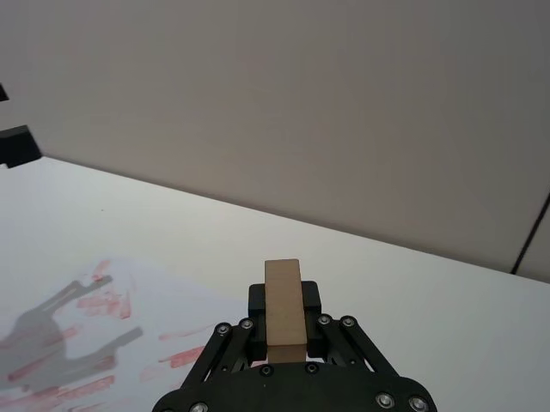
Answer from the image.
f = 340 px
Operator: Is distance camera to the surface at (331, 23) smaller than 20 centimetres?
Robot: nope
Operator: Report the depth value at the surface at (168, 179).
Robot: The depth is 52 centimetres.
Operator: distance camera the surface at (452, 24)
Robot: The camera is 27 centimetres from the surface at (452, 24).
